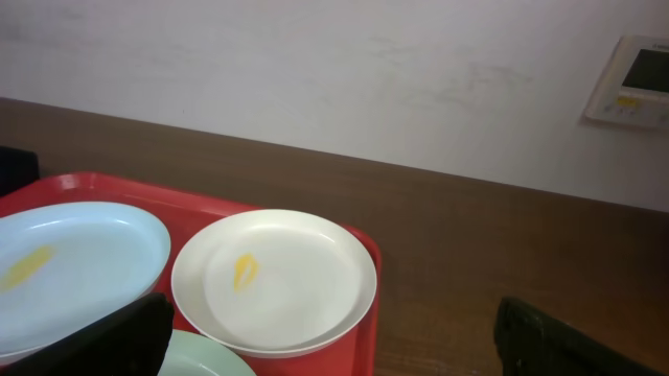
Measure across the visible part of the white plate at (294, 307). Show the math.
Real span: about 18.4 cm
Edge pixels: (171, 283), (375, 283)
Apparent span = 375 - 171 = 204 px
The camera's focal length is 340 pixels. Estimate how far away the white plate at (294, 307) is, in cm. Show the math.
Depth = focal length * real span / apparent span = 340 * 18.4 / 204 = 30.7 cm
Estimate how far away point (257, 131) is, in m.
0.63
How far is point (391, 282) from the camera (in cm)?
35.7
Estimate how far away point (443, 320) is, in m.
0.32
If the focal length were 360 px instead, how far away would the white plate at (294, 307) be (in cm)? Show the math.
Depth = focal length * real span / apparent span = 360 * 18.4 / 204 = 32.5 cm
